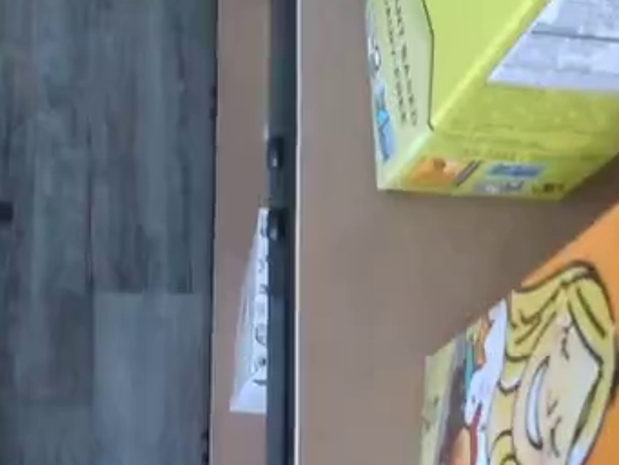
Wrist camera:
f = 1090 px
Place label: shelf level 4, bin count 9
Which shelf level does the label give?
The label gives shelf level 4.
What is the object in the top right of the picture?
It is a yellow-green box with printing on its sides.
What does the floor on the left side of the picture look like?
It is a grey floor with a wood-plank look.
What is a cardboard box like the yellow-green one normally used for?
Holding and packaging a product
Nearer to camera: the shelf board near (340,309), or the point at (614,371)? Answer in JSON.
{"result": "point at (614,371)"}
